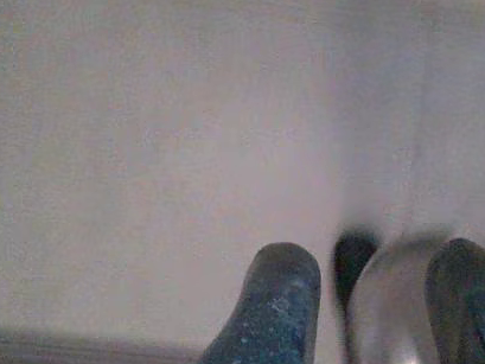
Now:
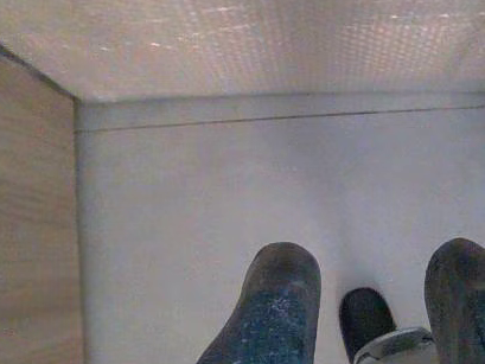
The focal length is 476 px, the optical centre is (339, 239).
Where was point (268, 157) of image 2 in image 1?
[173, 78]
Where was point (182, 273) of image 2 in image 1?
[78, 181]
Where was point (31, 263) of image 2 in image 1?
out of view
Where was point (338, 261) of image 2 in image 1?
[230, 193]
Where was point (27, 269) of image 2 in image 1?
out of view
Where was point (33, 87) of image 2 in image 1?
out of view
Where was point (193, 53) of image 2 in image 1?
out of view
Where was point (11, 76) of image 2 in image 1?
out of view
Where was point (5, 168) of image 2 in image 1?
out of view
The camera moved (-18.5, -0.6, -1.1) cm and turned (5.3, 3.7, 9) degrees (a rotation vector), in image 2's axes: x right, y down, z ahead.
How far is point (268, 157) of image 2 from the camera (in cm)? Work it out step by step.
Same point in image 1: (173, 78)
Lens distortion: small
With the camera's turn undone = (173, 78) rotated by (-5.3, -3.7, -9) degrees = (122, 152)
Shift in x = 122 − 268 = -146 px
Pixels from centre = 122 − 339 = -217 px
Depth = (focal length × move right − pixels from centre × move ahead) ÷ shift = (476 × (-18.5) − (-217) × (-1.1)) ÷ (-146) = (-8806 − 238.7) ÷ (-146) = -9044.7 ÷ (-146) = 62.0 cm
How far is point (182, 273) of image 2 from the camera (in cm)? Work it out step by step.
Same point in image 1: (78, 181)
Lens distortion: small
With the camera's turn undone = (78, 181) rotated by (-5.3, -3.7, -9) degrees = (35, 269)
Shift in x = 35 − 182 = -147 px
Pixels from centre = 35 − 339 = -304 px
Depth = (focal length × move right − pixels from centre × move ahead) ÷ shift = (476 × (-18.5) − (-304) × (-1.1)) ÷ (-147) = (-8806 − 334.4) ÷ (-147) = -9140.4 ÷ (-147) = 62.2 cm
